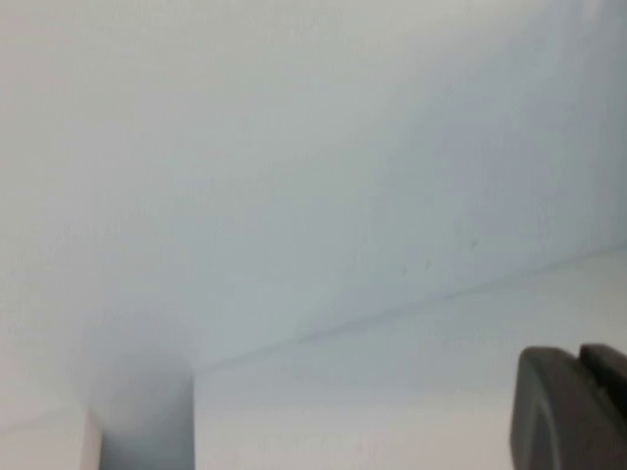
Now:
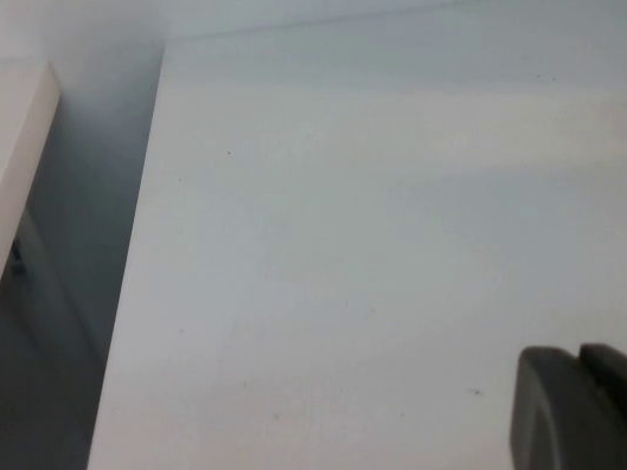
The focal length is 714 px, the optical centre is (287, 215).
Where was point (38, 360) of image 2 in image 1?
out of view
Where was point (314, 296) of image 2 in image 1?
out of view
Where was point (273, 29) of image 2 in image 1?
[289, 342]
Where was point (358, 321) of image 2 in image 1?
out of view
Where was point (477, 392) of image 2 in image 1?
out of view
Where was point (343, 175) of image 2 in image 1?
out of view
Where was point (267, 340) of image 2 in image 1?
out of view
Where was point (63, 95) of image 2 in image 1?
[103, 434]
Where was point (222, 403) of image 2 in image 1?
out of view
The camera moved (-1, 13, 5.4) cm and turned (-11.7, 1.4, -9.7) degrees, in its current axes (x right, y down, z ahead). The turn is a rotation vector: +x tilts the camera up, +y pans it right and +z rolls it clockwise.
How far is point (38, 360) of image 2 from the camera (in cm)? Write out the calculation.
Match in image 1: out of view, so can't triangulate
Depth ≈ 65.6 cm
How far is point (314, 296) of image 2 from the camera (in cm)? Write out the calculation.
Match in image 1: out of view, so can't triangulate
Depth ≈ 35.0 cm
